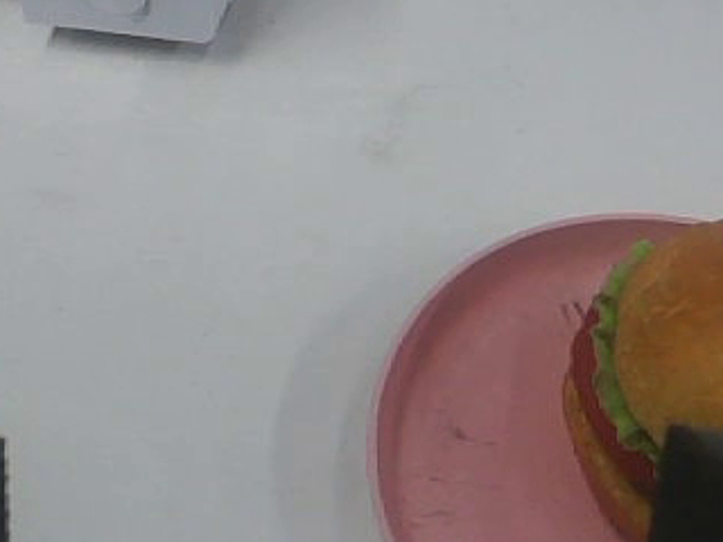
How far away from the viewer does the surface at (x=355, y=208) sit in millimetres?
The camera is 487 millimetres from the surface at (x=355, y=208).
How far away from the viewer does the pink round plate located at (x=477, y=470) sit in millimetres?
The camera is 401 millimetres from the pink round plate located at (x=477, y=470).
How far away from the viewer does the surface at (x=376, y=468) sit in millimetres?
The camera is 377 millimetres from the surface at (x=376, y=468).
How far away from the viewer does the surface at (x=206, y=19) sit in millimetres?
The camera is 518 millimetres from the surface at (x=206, y=19).
